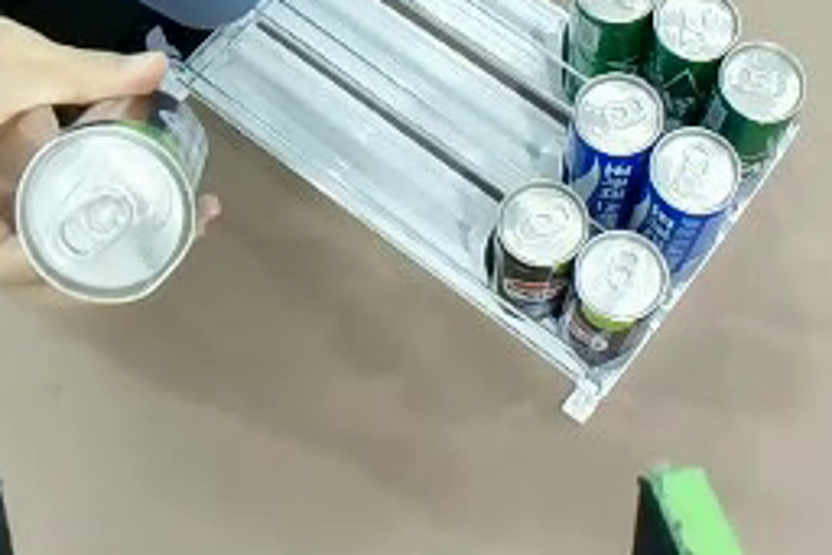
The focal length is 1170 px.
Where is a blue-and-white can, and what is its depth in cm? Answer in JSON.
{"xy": [693, 173], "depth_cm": 62.3}
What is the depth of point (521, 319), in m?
0.720
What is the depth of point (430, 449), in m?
0.717
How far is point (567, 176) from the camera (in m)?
0.705
